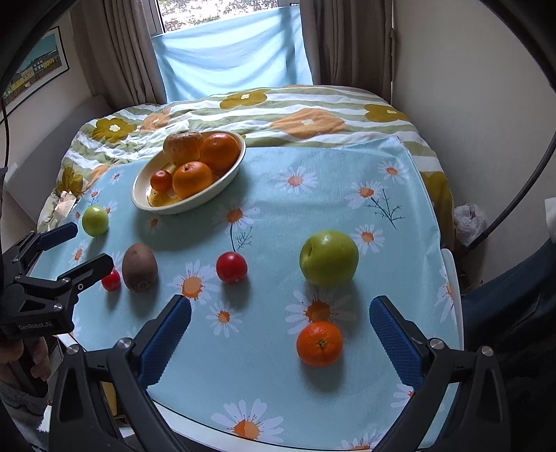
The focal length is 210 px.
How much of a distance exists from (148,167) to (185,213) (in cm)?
14.9

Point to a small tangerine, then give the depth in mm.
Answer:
(319, 343), 145 mm

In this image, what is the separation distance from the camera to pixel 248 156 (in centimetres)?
34.0

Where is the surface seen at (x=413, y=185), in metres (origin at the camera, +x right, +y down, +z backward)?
(0.194, -0.075, -0.258)

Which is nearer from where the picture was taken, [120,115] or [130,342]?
[130,342]

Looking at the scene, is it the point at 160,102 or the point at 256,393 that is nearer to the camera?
the point at 256,393

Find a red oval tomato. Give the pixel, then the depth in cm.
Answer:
(111,280), 20.7 cm

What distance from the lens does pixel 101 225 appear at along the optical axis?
0.265 m

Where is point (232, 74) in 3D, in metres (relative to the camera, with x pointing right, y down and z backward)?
(-0.337, -1.191, -1.192)

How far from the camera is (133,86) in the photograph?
1.016m

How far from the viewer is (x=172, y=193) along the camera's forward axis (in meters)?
0.300

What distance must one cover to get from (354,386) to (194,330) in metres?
0.161

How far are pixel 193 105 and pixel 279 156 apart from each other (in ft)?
3.371

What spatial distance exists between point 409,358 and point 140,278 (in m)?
0.243

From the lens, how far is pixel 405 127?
0.627m

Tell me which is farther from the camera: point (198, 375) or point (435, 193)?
point (435, 193)

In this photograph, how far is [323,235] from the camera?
0.180 metres

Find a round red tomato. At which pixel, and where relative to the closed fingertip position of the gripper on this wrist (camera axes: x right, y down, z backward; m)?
(231, 266), offset (-0.045, -0.009, -0.068)

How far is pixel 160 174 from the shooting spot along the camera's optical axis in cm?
28.7

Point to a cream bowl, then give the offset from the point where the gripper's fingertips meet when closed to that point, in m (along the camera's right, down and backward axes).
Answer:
(138, 194), offset (-0.229, -0.107, -0.159)

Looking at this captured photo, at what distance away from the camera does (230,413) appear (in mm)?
136

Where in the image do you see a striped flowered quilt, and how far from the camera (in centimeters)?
(278,111), 83.6 centimeters

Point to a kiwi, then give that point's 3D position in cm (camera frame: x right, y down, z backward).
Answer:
(139, 266), at (-15.4, 3.2, -19.8)
